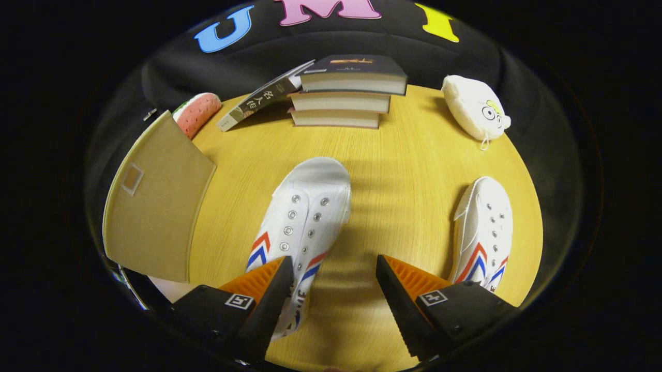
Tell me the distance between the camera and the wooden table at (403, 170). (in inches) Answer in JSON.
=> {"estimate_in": 9.3}
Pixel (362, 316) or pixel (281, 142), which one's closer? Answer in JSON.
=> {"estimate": "pixel (362, 316)"}
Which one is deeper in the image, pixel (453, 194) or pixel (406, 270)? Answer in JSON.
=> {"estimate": "pixel (453, 194)"}
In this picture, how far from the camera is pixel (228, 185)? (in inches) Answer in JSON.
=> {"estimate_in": 10.6}
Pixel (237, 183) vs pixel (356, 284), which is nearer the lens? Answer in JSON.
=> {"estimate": "pixel (356, 284)"}
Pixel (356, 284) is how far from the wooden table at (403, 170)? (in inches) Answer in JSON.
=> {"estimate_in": 7.4}
